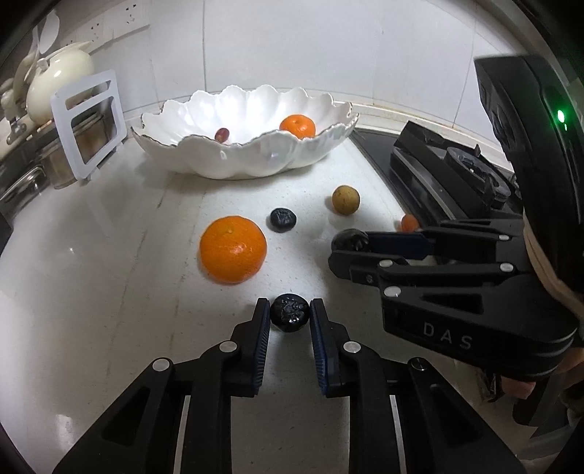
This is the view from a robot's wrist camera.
Prompt: Which is more close to camera, the small orange fruit @ <232, 245> or the white scalloped bowl?
A) the white scalloped bowl
B) the small orange fruit
Response: B)

Prompt: Let me know whether the dark blueberry @ <288, 310> exceeds 1 cm in width.
A) No
B) Yes
Response: B)

Prompt: will need to grip the small orange fruit @ <232, 245>, how wide is it
A) 0.5 cm
B) 2.1 cm
C) 1.0 cm
D) 4.3 cm
Response: D)

